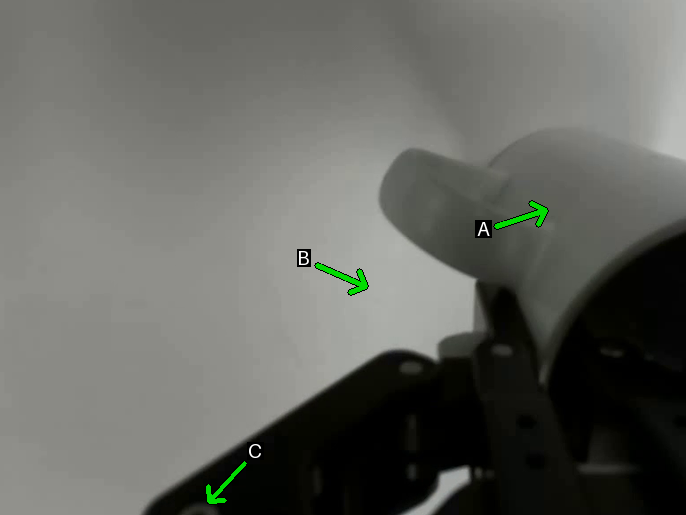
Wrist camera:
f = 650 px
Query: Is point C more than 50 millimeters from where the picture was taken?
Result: Yes.
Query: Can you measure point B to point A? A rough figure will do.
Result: 111 millimeters.
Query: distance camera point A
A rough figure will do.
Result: 154 millimeters.
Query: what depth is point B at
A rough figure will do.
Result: 255 millimeters.
